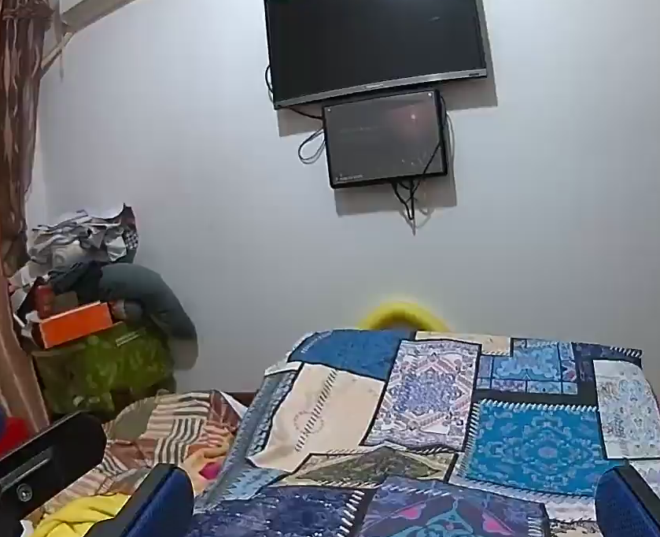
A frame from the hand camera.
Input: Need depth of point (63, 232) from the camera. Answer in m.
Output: 1.77 metres from the camera.
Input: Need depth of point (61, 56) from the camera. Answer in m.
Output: 2.04 metres from the camera.
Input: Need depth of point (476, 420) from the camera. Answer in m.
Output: 0.77 metres from the camera.
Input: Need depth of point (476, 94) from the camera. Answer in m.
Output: 1.49 metres from the camera.
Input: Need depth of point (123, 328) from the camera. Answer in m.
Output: 1.78 metres from the camera.
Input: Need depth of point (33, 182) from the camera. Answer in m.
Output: 2.12 metres from the camera.
